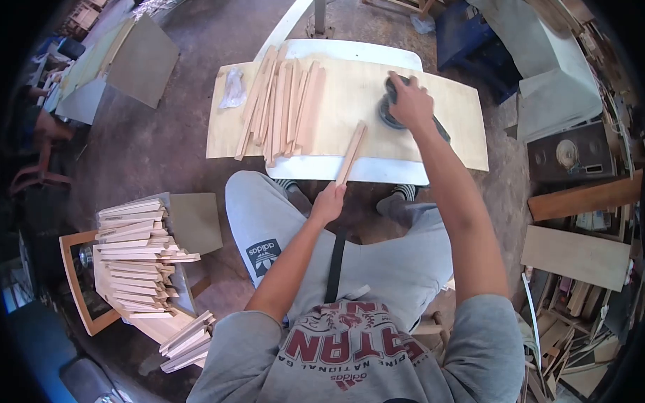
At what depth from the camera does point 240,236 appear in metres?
0.49

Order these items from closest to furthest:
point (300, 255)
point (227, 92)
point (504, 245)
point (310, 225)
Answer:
point (300, 255) < point (310, 225) < point (227, 92) < point (504, 245)

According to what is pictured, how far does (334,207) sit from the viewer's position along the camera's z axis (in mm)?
526

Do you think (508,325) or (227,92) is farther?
(227,92)

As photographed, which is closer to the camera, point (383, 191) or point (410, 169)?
point (410, 169)

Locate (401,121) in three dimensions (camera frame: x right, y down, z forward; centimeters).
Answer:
(16.9, -17.4, 42.1)

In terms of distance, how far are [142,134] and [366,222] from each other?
4.907 feet

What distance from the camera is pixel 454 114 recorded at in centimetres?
60.5

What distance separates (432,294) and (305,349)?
0.37 meters

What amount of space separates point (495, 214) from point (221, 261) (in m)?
1.71

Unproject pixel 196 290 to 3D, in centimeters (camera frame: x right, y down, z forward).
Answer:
(-73.7, 50.3, 102.3)

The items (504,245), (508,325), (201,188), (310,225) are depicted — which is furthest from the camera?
(504,245)

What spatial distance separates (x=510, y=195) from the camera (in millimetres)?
1095

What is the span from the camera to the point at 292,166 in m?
0.59

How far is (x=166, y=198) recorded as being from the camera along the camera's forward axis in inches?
21.42

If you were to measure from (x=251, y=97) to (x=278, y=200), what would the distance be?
33.6 cm

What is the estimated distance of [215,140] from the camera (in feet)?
1.94

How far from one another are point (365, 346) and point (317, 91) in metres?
0.64

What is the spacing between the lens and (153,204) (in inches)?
20.72

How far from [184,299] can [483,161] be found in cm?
113.3

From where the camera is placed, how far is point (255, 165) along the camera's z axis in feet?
3.49

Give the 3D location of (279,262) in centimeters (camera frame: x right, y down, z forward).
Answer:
(-8.7, 12.3, 42.1)
